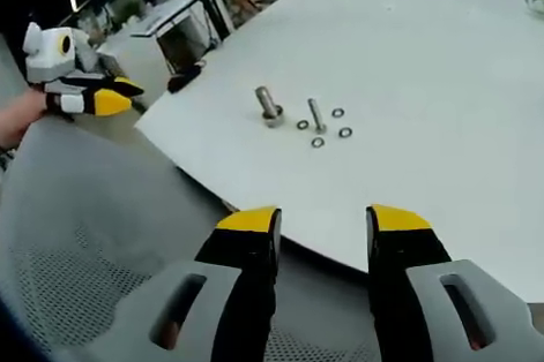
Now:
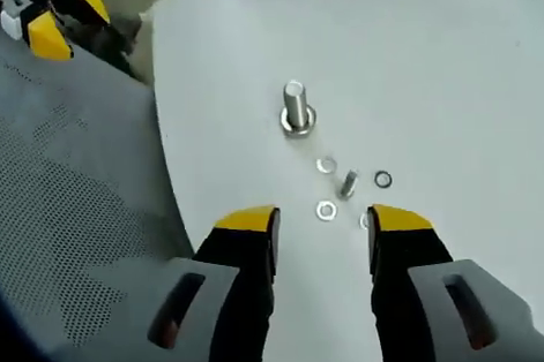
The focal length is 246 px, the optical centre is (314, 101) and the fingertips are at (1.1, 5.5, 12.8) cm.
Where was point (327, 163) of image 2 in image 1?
[301, 124]
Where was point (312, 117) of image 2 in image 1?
[278, 108]
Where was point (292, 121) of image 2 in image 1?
[268, 114]
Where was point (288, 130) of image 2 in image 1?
[267, 122]
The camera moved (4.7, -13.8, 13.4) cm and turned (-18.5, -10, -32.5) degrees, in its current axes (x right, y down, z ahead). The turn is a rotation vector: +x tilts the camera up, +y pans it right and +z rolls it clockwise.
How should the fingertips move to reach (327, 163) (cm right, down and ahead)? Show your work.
Match in image 1: (301, 124)
Lens distortion: small
Without the rotation = (301, 124) rotated by (18.5, 10, 32.5) degrees = (354, 49)
Shift in y = 49 - 163 = -114 px
Pixels from centre = 49 - 101 = -52 px
Depth = (focal length * move down - pixels from centre * move ahead) / shift = (246 * (-13.8) - (-52) * 13.4) / (-114) = (-3394.8 - (-696.8)) / (-114) = -2698 / (-114) = 23.7 cm
Right of the camera: about 1.3 cm
Down from the camera: about 6.2 cm
From the fingertips = (right, down, depth) - fingertips = (1.3, 6.2, 23.7) - (1.1, 5.5, 12.8) = (0.2, 0.7, 10.9) cm
Between the fingers? no
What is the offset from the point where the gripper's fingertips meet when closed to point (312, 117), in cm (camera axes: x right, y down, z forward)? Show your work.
Match in image 1: (278, 108)
Lens distortion: small
Without the rotation = (278, 108) rotated by (18.5, 10, 32.5) degrees = (343, 21)
Shift in y = 21 - 117 = -96 px
Pixels from centre = 21 - 101 = -80 px
Depth = (focal length * move down - pixels from centre * move ahead) / shift = (246 * (-13.8) - (-80) * 13.4) / (-96) = (-3394.8 - (-1072)) / (-96) = -2322.8 / (-96) = 24.2 cm
Right of the camera = (x - centre x) * depth / focal length = (312 - 314) * 24.2 / 246 = -0.2 cm
Down from the camera = (y - centre y) * depth / focal length = (117 - 101) * 24.2 / 246 = 1.6 cm
From the fingertips = (right, down, depth) - fingertips = (-0.2, 1.6, 24.2) - (1.1, 5.5, 12.8) = (-1.3, -3.9, 11.4) cm
Between the fingers? no
